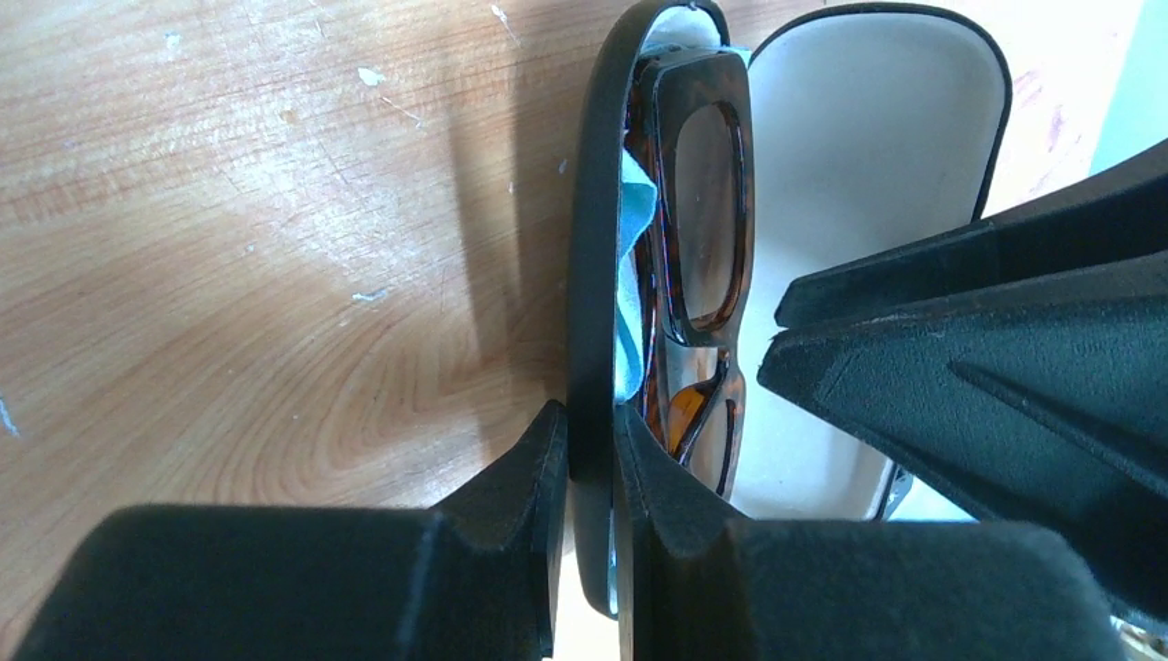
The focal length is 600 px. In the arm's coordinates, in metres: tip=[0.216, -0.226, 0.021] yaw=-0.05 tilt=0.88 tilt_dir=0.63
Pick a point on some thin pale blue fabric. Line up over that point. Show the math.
Thin pale blue fabric: at (630, 262)
Where the gripper would land: (553, 389)
Gap right in the image ≈ -0.001 m
Gap up in the image ≈ 0.040 m
Image right, in the arm's axes = (cos(yaw), sin(yaw)) = (cos(-0.05), sin(-0.05)) = (0.999, -0.050)
Image up, in the arm's axes = (-sin(yaw), cos(yaw)) = (0.050, 0.999)
Move = gap right × image right + gap up × image up = -0.001 × (0.999, -0.050) + 0.040 × (0.050, 0.999) = (0.001, 0.040) m
Goal = tip + move = (0.216, -0.226) + (0.001, 0.040) = (0.217, -0.186) m
Length of the move = √(0.001² + 0.040²) = 0.040 m
Already lined up (within 0.02 m)? 0.040 ≥ 0.02, so no
